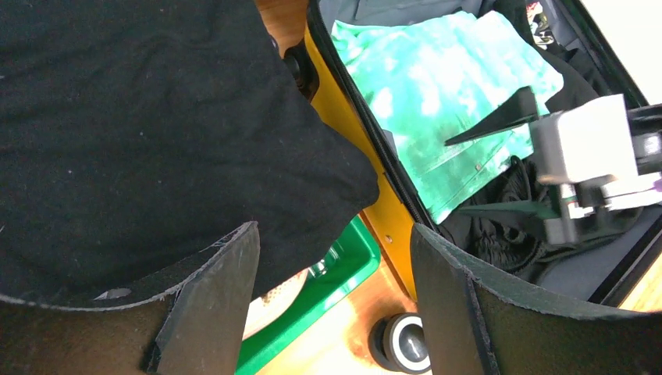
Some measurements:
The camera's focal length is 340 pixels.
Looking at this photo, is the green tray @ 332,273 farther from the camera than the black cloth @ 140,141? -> yes
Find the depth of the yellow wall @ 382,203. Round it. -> 31 cm
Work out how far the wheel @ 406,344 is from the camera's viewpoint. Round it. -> 31 cm
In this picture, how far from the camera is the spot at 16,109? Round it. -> 18 cm
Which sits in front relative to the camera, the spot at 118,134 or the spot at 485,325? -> the spot at 485,325
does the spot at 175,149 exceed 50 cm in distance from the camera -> no
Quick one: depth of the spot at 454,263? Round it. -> 10 cm
